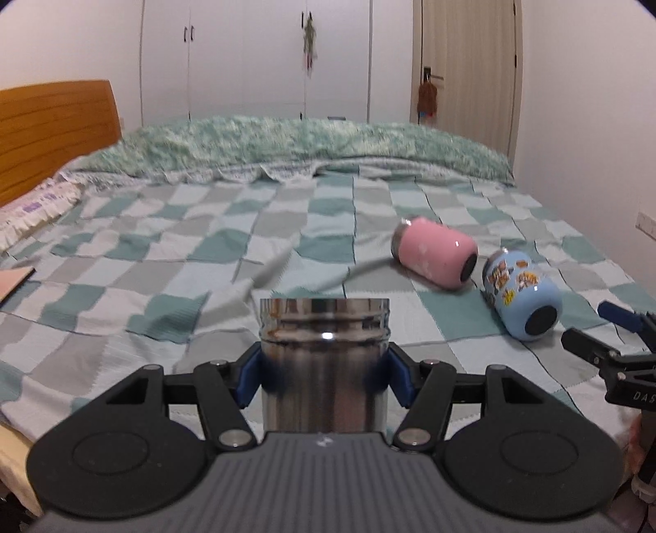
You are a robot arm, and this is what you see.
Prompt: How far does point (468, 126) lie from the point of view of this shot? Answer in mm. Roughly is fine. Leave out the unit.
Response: 1965

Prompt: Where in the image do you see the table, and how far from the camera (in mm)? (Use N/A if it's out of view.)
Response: N/A

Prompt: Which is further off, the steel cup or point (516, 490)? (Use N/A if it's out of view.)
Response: steel cup

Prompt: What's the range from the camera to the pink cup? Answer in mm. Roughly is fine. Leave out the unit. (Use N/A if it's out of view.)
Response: 403

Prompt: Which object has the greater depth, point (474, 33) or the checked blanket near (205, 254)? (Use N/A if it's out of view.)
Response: point (474, 33)

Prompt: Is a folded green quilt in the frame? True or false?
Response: true

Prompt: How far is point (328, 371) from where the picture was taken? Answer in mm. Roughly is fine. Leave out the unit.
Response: 111

